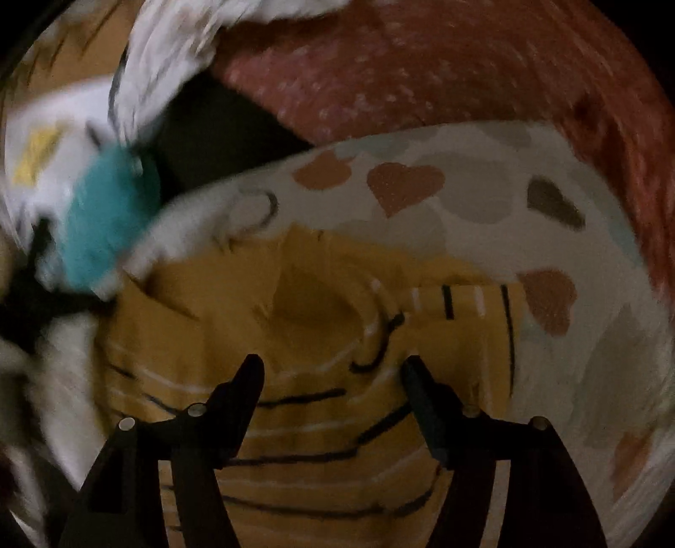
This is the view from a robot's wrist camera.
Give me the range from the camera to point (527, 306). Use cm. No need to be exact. ~16 centimetres.
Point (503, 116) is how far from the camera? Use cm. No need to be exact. ~26 centimetres.
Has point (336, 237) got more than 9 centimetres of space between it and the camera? Yep.
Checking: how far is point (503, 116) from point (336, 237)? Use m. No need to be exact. ~0.33 metres.
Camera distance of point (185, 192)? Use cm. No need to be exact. ~49 centimetres.
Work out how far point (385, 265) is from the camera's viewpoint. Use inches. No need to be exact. ~7 inches.
